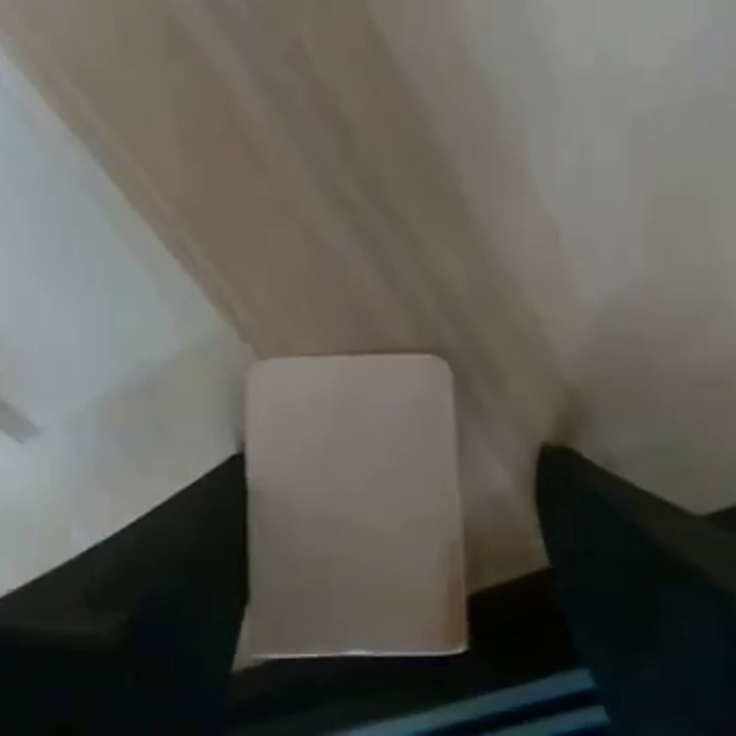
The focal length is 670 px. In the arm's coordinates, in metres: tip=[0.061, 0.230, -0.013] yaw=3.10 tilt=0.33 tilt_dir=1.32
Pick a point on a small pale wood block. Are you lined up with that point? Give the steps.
Small pale wood block: pixel (354, 487)
Going straight down, the gripper lands at: (404, 485)
Offset right in the image ≈ -0.009 m
Offset up in the image ≈ 0.013 m
Image right, in the arm's axes = (cos(yaw), sin(yaw)) = (cos(3.10), sin(3.10)) = (-0.999, 0.042)
Image up, in the arm's axes = (-sin(yaw), cos(yaw)) = (-0.042, -0.999)
Move = offset right × image right + offset up × image up = -0.009 × (-0.999, 0.042) + 0.013 × (-0.042, -0.999) = (0.008, -0.013) m
Target = tip + move = (0.061, 0.230) + (0.008, -0.013) = (0.069, 0.217) m
Distance to move = √(0.008² + (-0.013)²) = 0.015 m
Lined up (within 0.02 m)? 0.015 < 0.02, so yes
